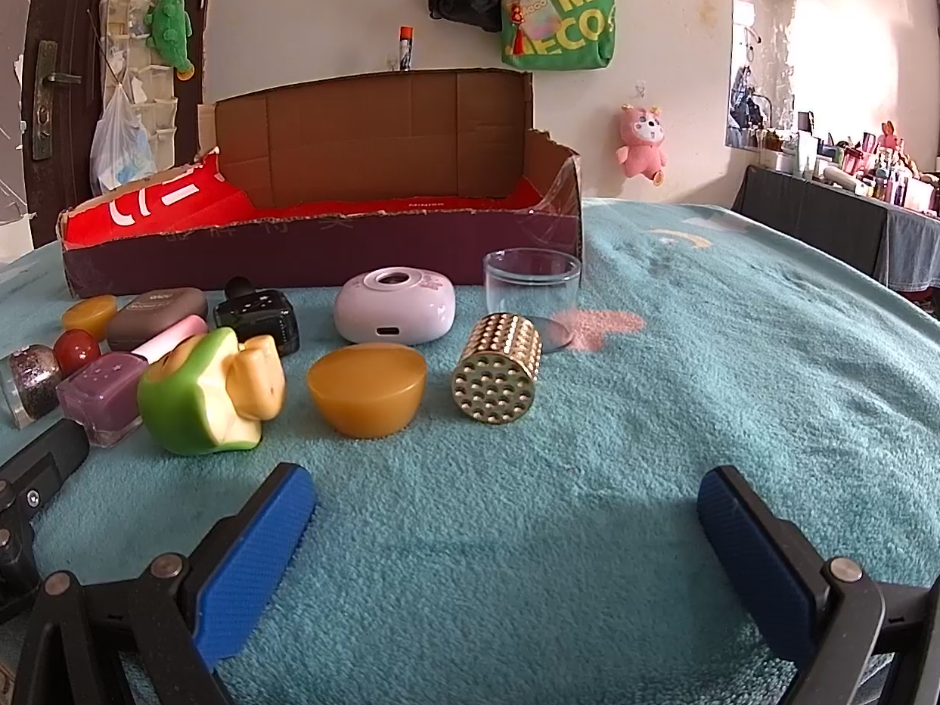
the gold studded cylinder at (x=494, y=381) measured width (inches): 0.9
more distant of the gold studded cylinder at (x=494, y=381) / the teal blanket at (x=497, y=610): gold studded cylinder
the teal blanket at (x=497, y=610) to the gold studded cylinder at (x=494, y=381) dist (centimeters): 6.7
